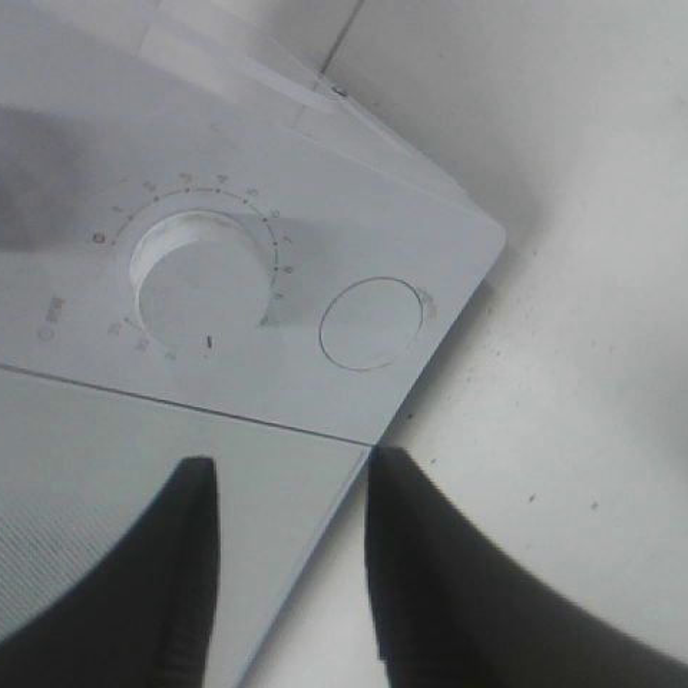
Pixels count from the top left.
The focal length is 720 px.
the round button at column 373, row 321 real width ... 3 centimetres.
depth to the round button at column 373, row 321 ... 23 centimetres.
